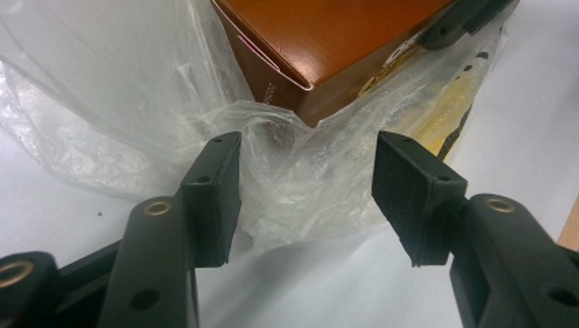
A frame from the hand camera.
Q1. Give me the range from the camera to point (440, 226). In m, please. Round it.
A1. About 0.07 m from the camera.

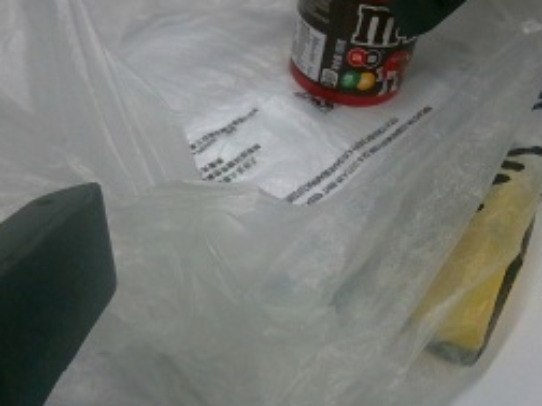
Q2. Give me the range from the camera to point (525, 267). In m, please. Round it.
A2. About 0.19 m from the camera.

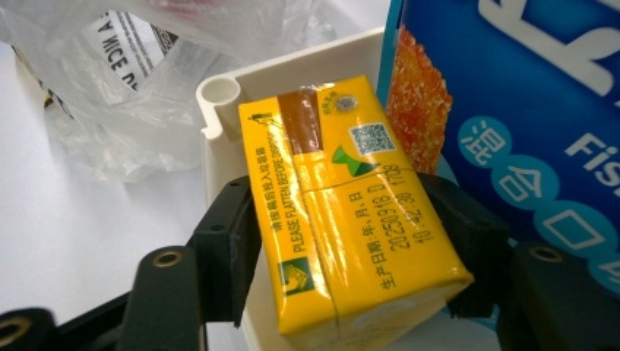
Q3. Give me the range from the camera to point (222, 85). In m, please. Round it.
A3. About 0.14 m from the camera.

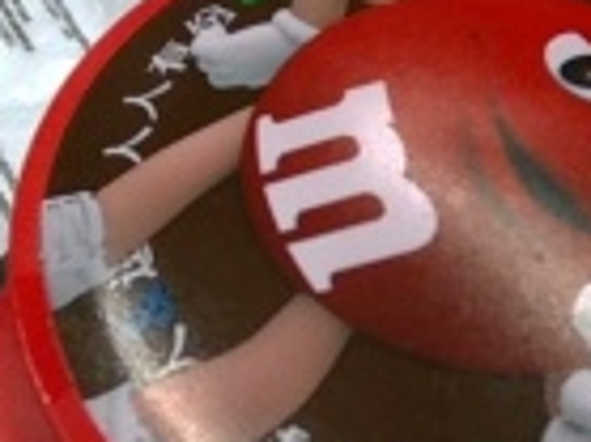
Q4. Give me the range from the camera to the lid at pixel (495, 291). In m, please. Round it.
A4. About 0.07 m from the camera.

